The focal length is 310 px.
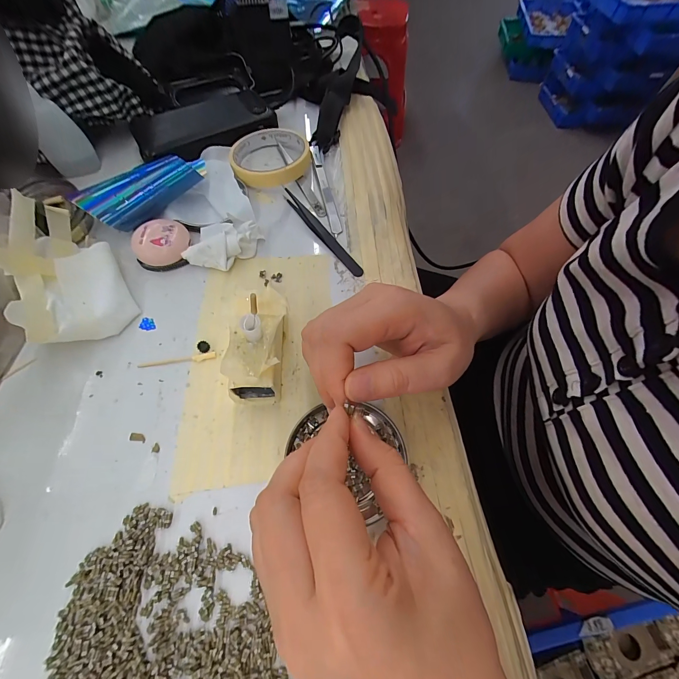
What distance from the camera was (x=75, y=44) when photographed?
0.303m

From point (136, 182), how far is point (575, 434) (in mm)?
401

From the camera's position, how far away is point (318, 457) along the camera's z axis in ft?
0.408

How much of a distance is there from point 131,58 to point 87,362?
36.8 cm

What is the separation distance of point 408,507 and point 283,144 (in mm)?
401

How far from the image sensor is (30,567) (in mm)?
185

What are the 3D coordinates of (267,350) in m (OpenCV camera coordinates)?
(-0.050, 0.007, 0.217)

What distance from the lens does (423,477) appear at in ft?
0.696

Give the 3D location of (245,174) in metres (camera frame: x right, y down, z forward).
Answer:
(-0.099, -0.173, 0.329)

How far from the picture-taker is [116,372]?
9.50 inches

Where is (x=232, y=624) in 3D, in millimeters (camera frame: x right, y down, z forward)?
(-59, 157, 173)

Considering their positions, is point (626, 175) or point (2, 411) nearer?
point (626, 175)

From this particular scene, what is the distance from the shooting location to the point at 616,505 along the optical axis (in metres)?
0.182

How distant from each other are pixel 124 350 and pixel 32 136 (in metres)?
0.271

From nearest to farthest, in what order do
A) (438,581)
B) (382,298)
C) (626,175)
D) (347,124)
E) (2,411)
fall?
(438,581) → (382,298) → (626,175) → (2,411) → (347,124)

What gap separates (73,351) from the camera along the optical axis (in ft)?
0.811

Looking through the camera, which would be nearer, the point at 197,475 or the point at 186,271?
the point at 197,475

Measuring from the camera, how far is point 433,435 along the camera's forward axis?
0.222m

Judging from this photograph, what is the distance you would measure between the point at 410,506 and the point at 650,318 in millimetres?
170

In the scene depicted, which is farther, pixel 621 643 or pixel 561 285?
pixel 621 643

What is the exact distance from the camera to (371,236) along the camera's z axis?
12.22 inches

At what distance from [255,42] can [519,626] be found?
0.656 meters

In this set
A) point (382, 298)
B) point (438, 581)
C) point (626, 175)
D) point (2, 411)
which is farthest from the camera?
point (2, 411)
